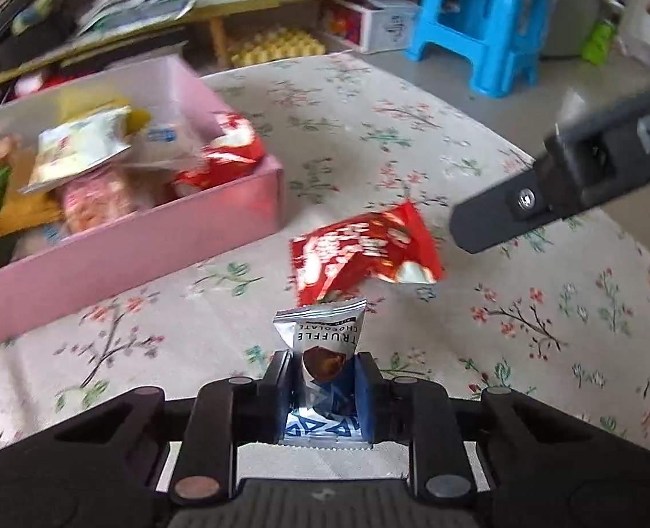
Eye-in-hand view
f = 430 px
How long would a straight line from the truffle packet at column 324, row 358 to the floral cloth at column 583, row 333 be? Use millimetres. It's about 171 millimetres.
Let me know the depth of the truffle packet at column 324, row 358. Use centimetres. About 13.1 centimetres from the camera.
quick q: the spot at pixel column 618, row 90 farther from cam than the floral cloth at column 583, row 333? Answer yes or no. yes
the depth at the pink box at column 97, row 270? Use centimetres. Depth: 18.5 centimetres.
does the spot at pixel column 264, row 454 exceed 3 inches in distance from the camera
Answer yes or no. yes
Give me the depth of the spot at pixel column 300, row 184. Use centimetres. 27.7 centimetres from the camera.
